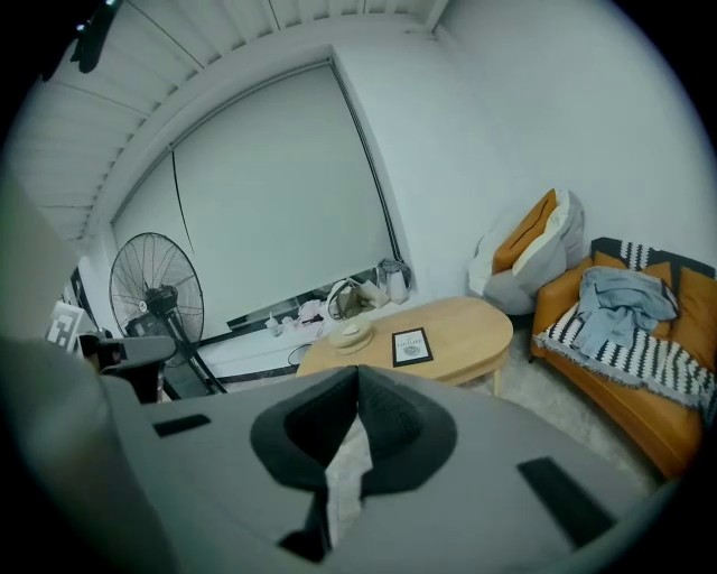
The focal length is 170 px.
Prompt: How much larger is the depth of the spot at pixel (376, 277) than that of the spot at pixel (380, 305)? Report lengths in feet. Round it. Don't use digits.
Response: One foot

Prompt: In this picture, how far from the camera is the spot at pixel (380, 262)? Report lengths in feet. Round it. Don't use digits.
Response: Four feet

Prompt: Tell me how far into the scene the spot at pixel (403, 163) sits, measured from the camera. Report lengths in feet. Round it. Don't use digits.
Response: Three feet

